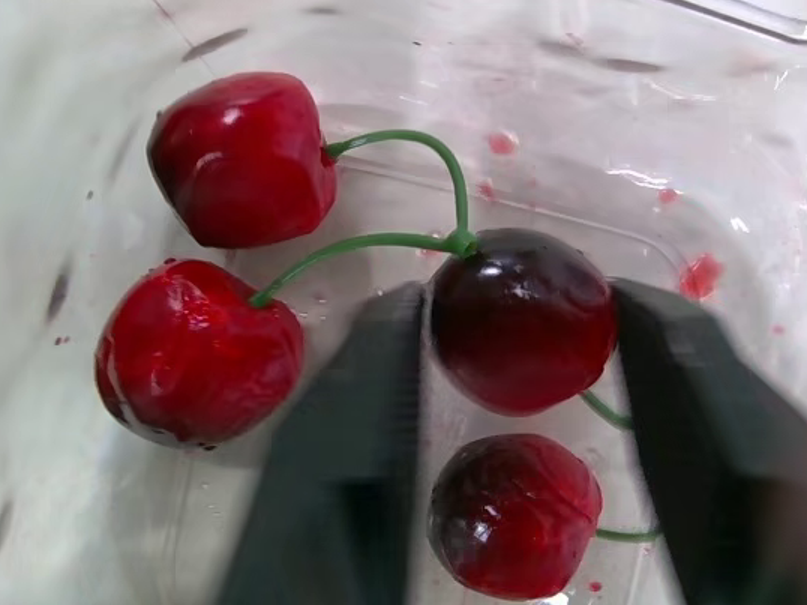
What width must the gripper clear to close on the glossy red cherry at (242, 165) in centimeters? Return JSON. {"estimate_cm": 2.9}
